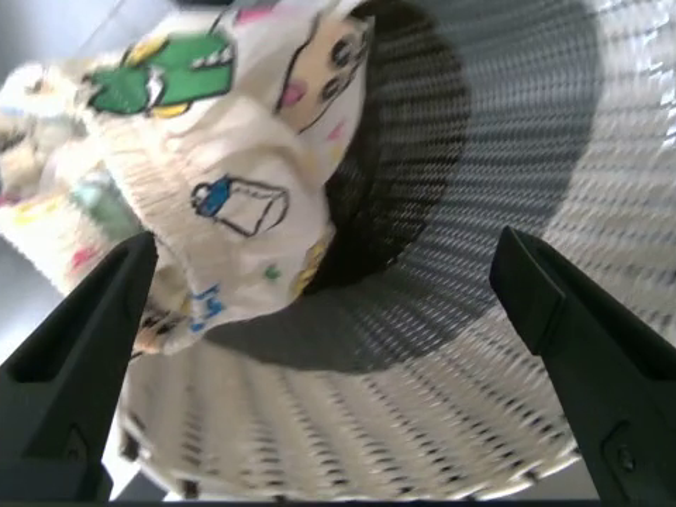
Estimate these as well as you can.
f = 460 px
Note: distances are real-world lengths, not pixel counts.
Checking: how far is the spot at (311, 351) from the spot at (500, 80)? Tell me briefly. 35.2 cm
Range to the spot at (272, 380)? Tell me briefly. 31.2 cm from the camera.
I need to know which is nearer the camera, the spot at (311, 351) or the spot at (547, 216). Tell me briefly. The spot at (311, 351) is closer.
Estimate depth: the spot at (293, 476). Tell me briefly. It's roughly 22.7 cm from the lens.
Guess how far the spot at (500, 80) is from the lens. Tell me briefly. Around 50.2 cm.
Distance of the spot at (547, 216) relative to the spot at (272, 380)? Tell me briefly. Roughly 29.1 cm.
